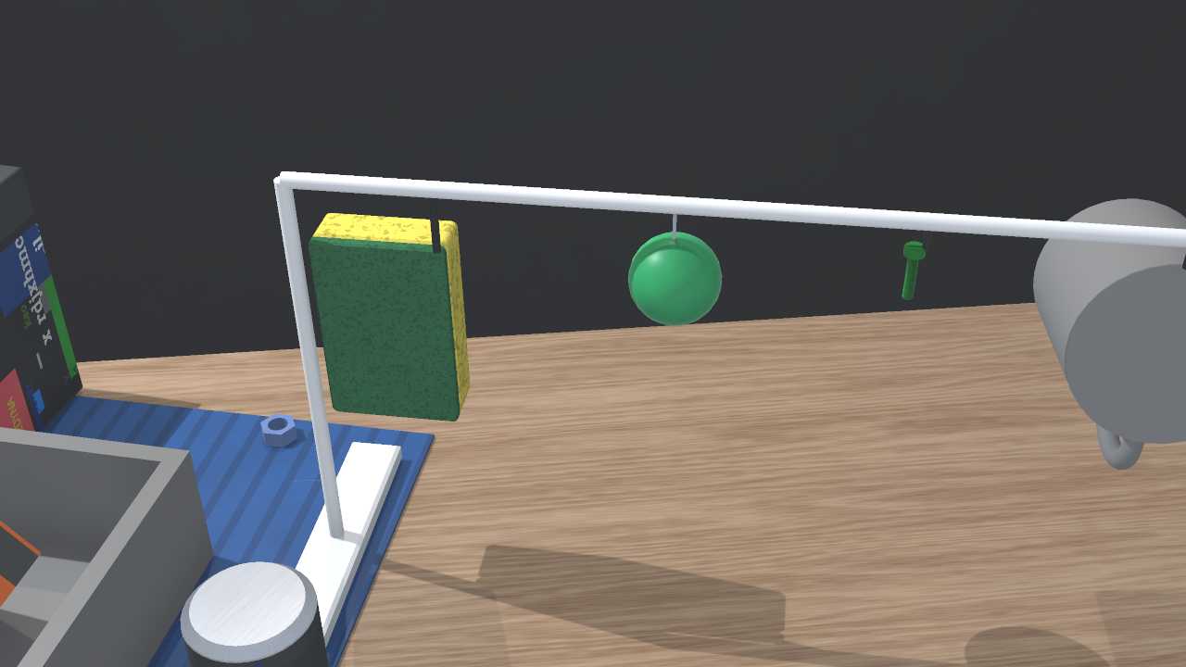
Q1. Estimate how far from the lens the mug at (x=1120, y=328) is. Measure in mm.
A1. 580

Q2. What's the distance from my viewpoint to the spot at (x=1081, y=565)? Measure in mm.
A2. 727

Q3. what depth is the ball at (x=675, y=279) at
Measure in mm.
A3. 583

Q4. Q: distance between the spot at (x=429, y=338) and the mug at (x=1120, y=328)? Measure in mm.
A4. 317

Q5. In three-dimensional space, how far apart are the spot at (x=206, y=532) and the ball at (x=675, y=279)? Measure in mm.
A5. 312

